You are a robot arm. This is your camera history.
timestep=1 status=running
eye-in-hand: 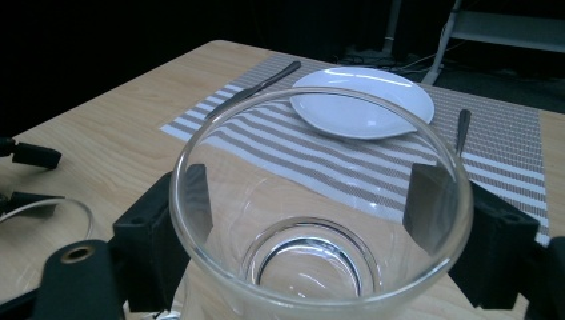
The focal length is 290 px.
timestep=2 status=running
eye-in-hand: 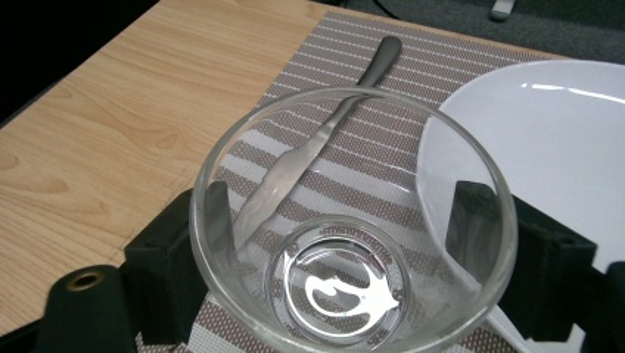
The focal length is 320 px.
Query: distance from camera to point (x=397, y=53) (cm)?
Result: 23.7 centimeters.
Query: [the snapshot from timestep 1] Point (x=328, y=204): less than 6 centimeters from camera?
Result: No.
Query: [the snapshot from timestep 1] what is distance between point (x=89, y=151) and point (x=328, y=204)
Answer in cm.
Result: 35.5 centimeters.
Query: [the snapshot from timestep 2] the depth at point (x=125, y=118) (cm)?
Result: 23.4 centimeters.
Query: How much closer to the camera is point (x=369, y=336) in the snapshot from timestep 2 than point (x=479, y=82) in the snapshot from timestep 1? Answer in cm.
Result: 167.2 centimeters.
